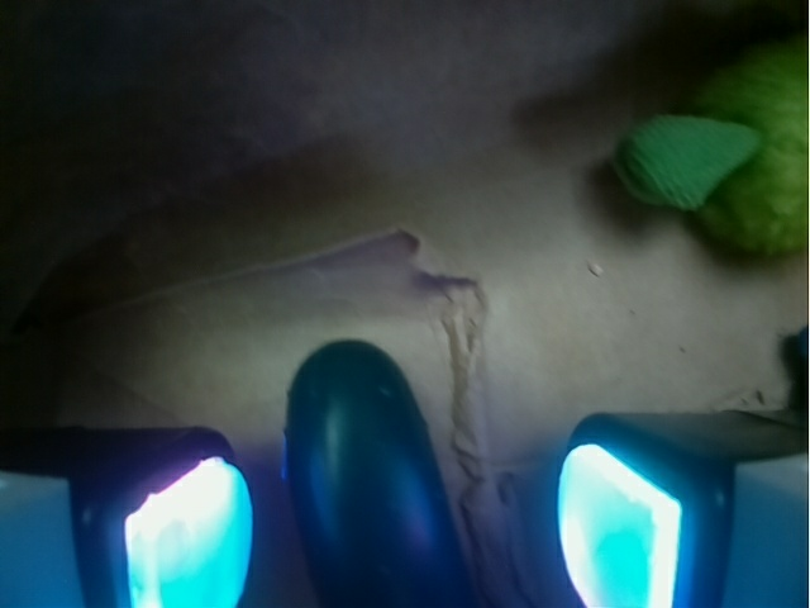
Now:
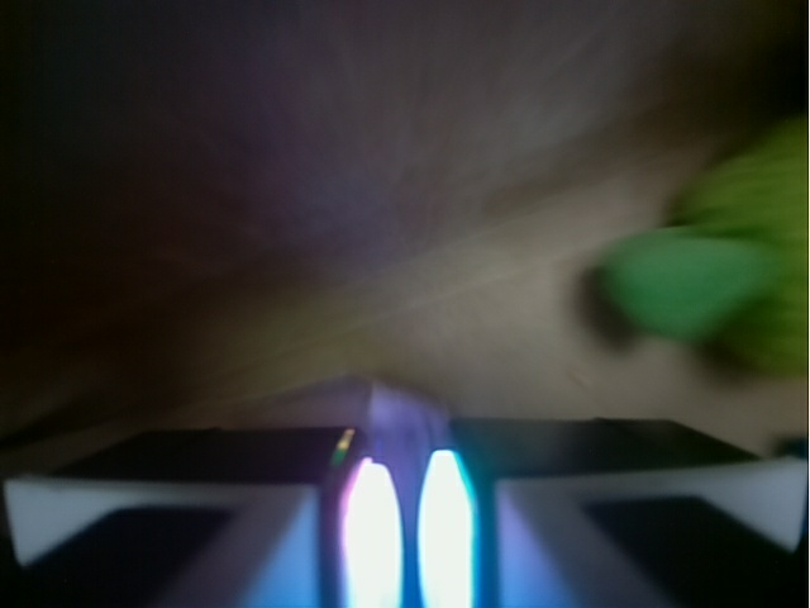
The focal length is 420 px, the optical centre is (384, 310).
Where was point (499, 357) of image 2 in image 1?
[524, 247]
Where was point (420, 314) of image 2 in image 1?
[453, 206]
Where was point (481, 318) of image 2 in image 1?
[508, 211]
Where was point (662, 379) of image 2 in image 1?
[673, 271]
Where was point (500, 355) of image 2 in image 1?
[525, 244]
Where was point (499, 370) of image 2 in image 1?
[524, 258]
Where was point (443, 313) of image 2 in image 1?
[474, 206]
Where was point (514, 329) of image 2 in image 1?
[538, 222]
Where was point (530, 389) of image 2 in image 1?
[553, 276]
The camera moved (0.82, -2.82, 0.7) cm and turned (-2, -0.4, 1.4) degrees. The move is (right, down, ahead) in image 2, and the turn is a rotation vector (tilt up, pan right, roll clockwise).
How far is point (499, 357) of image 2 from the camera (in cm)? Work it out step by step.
In image 1: (524, 247)
Lens distortion: small
Without the rotation = (524, 247) rotated by (2, 0.4, -1.4) degrees = (526, 228)
Disparity in y = 228 - 357 = -129 px
Pixels from centre = 228 - 310 = -82 px
Depth = (focal length × move down - pixels from centre × move ahead) / disparity = (420 × (-2.82) - (-82) × 0.7) / (-129) = (-1184.4 - (-57.4)) / (-129) = -1127 / (-129) = 8.7 cm
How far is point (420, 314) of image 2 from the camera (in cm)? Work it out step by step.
In image 1: (453, 206)
Lens distortion: small
Without the rotation = (453, 206) rotated by (2, 0.4, -1.4) degrees = (454, 188)
Disparity in y = 188 - 314 = -126 px
Pixels from centre = 188 - 310 = -122 px
Depth = (focal length × move down - pixels from centre × move ahead) / disparity = (420 × (-2.82) - (-122) × 0.7) / (-126) = (-1184.4 - (-85.4)) / (-126) = -1099 / (-126) = 8.7 cm
